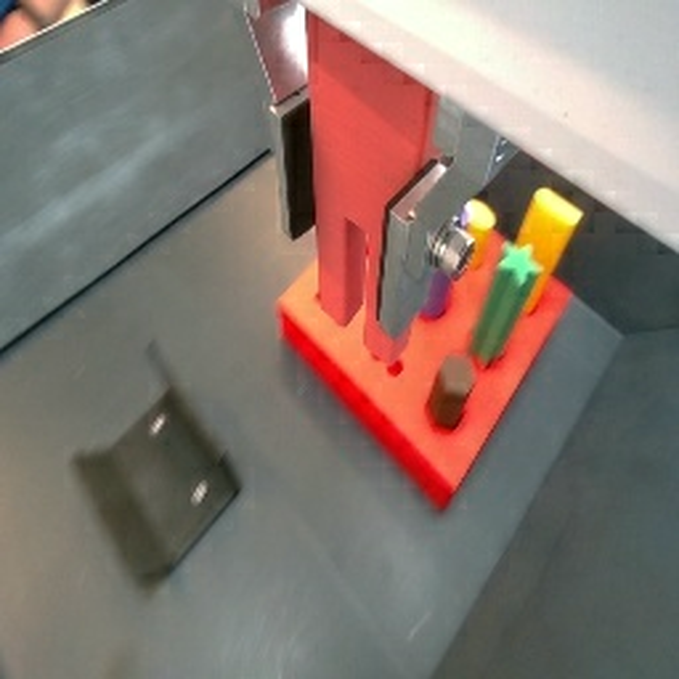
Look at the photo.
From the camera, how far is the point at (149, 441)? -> Around 16.8 in.
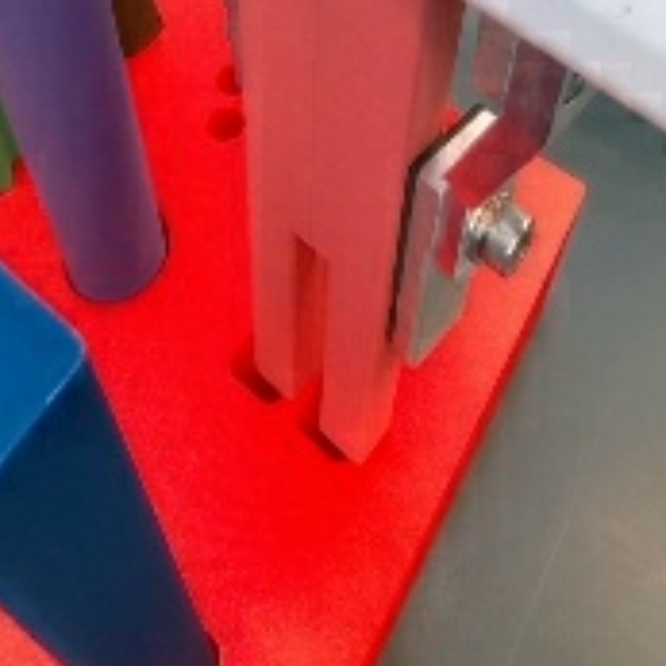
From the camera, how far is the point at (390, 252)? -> Around 4.7 in.
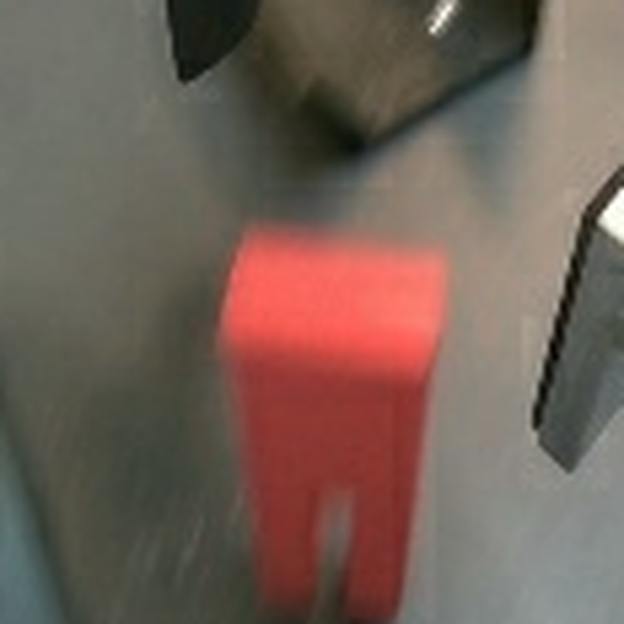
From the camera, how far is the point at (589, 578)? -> Around 9.3 in.
